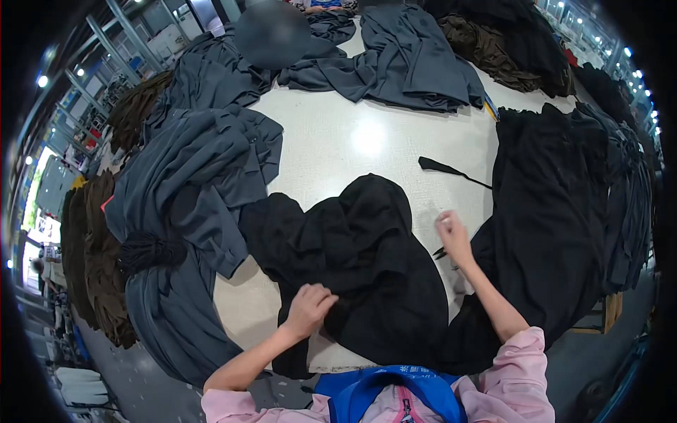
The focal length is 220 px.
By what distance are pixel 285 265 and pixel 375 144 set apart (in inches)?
16.89

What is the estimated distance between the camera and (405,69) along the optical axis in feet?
2.086

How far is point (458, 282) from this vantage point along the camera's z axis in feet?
1.517

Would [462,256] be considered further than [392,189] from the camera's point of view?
No

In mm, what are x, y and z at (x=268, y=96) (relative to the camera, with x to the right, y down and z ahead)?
(-291, -516, 763)

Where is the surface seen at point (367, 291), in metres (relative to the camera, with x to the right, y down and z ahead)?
(0.063, 0.154, 0.457)

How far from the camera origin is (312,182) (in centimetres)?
60.5

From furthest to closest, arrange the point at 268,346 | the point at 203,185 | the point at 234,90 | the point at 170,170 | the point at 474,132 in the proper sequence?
the point at 234,90 > the point at 474,132 > the point at 203,185 > the point at 170,170 > the point at 268,346

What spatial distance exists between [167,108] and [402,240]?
4.319 feet

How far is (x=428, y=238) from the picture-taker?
506mm

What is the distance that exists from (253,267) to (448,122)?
762mm

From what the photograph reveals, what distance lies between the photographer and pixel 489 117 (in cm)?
60.1

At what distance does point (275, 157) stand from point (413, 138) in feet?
1.431

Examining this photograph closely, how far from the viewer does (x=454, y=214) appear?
0.382 meters

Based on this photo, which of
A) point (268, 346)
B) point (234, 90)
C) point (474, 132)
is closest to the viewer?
point (268, 346)

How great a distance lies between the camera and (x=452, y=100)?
58.5 centimetres

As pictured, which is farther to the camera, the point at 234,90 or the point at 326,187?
the point at 234,90

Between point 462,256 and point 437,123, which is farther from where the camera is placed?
point 437,123

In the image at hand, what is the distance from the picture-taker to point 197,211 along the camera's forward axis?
0.482 m

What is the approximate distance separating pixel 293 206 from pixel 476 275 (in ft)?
1.452

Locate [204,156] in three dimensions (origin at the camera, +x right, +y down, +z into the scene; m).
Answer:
(-0.342, -0.165, 0.461)

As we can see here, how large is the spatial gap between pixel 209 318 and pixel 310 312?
30.7cm

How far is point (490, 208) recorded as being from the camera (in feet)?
1.655
